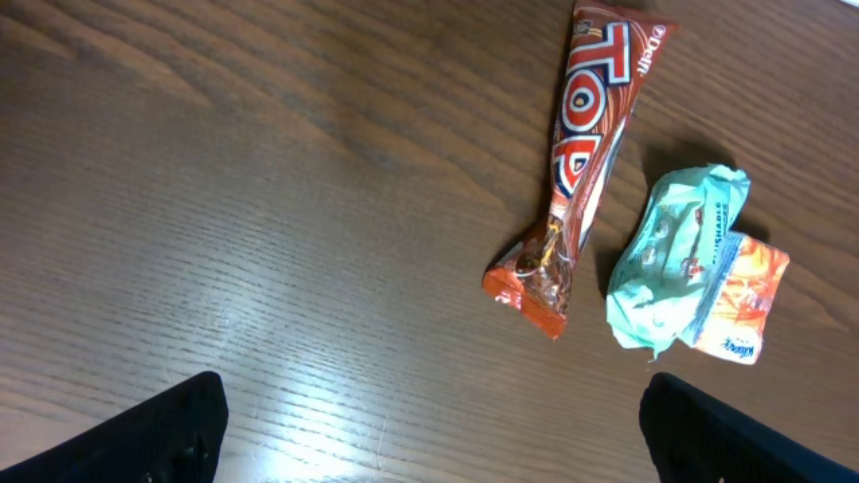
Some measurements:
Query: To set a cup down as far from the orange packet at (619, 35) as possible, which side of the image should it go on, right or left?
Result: left
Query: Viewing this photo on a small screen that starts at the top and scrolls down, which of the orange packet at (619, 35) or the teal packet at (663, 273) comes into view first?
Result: the orange packet
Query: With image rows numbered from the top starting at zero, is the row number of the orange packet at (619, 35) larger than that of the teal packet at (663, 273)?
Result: no
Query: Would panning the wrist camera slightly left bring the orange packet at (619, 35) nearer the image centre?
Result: no
